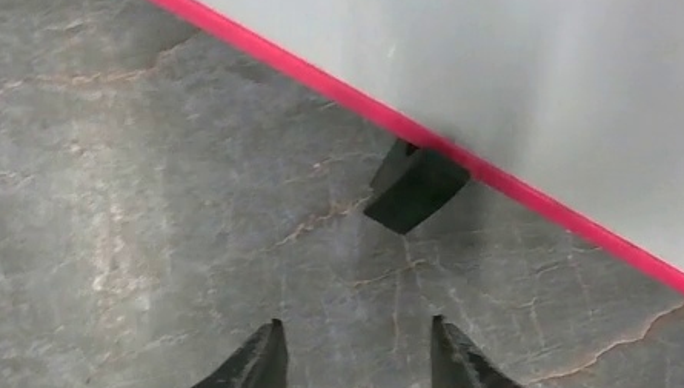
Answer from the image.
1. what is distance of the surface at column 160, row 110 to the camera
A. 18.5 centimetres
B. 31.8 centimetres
A
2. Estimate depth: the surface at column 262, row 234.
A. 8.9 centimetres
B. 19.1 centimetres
B
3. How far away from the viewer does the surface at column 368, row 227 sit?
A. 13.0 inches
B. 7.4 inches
B
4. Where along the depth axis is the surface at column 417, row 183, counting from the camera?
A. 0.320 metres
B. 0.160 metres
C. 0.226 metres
B
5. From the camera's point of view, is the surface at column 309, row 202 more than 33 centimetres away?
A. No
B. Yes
A
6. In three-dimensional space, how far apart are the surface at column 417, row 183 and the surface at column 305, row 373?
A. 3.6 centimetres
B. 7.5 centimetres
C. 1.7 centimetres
B
